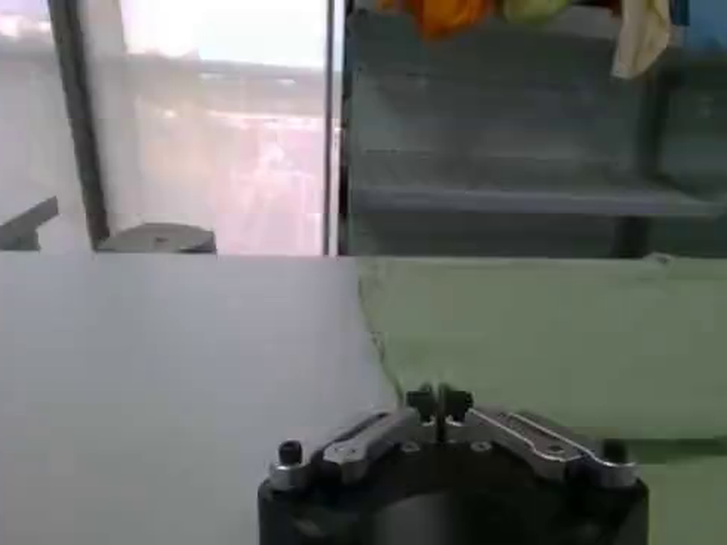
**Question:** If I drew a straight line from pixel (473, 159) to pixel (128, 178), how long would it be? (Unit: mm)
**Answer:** 1022 mm.

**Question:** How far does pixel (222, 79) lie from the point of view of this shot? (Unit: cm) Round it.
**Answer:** 141 cm.

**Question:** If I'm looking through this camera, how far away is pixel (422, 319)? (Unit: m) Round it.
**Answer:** 0.36 m.

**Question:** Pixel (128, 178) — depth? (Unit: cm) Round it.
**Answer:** 152 cm.

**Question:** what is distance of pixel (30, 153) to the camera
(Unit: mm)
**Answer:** 1496 mm.

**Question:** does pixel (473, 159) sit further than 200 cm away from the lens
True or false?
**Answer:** False.

